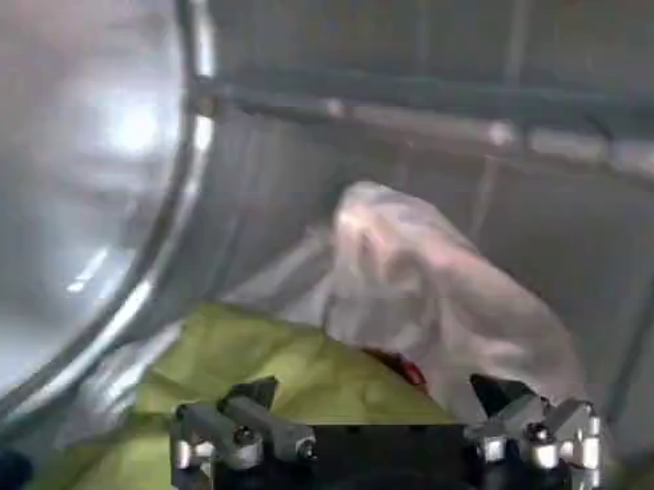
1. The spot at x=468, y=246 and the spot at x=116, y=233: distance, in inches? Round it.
14 in.
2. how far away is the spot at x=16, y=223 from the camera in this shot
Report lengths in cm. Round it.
40 cm.
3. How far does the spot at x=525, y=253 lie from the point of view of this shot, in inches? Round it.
12 in.
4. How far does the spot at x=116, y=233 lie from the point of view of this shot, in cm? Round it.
46 cm.
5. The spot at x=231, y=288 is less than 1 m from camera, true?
Yes.
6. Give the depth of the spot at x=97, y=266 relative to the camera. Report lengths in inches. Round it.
18 in.
